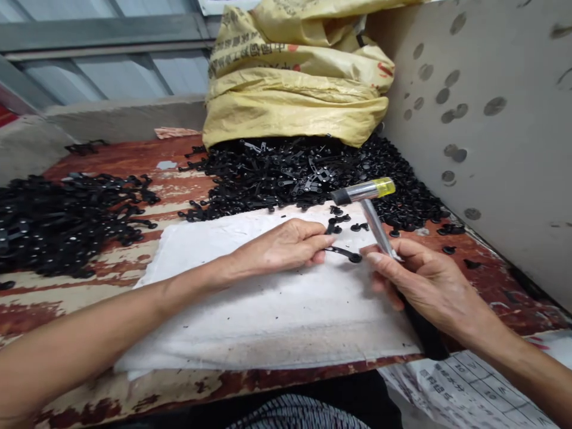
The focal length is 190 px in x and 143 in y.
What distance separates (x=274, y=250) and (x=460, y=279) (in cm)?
15.9

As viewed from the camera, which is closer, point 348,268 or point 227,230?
point 348,268

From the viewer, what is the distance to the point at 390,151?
1.362ft

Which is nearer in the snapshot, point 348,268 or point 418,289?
point 418,289

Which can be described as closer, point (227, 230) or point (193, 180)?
point (227, 230)

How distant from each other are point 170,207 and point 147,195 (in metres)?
0.073

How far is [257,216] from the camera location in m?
0.332

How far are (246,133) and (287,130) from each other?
0.093 m

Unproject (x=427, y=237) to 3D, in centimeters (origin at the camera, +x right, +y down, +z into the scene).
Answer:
(23.3, 5.0, 28.5)

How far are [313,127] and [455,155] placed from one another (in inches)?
9.89

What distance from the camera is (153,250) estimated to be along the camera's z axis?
337mm

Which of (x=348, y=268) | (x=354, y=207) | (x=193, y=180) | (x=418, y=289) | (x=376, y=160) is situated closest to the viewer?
(x=418, y=289)

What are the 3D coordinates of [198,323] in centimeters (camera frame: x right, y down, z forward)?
(-10.1, 16.9, 22.3)

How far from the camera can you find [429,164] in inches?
13.19

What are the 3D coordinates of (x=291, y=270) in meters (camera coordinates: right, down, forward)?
(0.009, 0.103, 0.254)

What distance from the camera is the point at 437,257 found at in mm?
156

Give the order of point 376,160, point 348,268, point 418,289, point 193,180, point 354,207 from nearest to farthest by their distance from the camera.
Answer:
point 418,289, point 348,268, point 354,207, point 376,160, point 193,180

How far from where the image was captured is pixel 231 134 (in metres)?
0.419

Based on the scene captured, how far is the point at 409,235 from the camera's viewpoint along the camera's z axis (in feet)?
0.960

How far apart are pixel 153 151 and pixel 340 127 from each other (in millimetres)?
571

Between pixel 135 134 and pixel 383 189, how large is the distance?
82.3 centimetres

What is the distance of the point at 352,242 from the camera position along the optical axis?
274 millimetres

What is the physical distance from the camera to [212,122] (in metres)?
0.456
